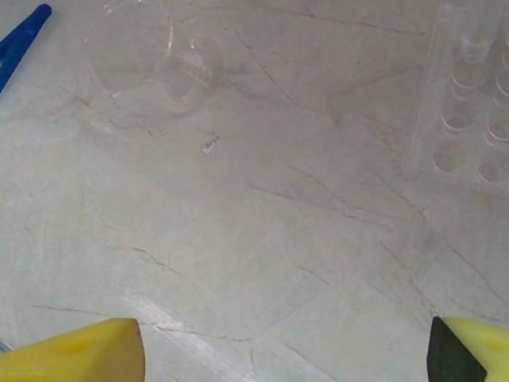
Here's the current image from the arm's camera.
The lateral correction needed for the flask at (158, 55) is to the left.
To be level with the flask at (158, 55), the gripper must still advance twenty-three centimetres.
